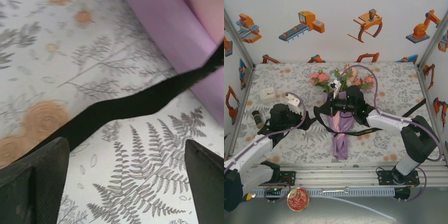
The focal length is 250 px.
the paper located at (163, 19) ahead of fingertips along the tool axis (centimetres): 12.6
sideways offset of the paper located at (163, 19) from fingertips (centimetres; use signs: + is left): -3.3
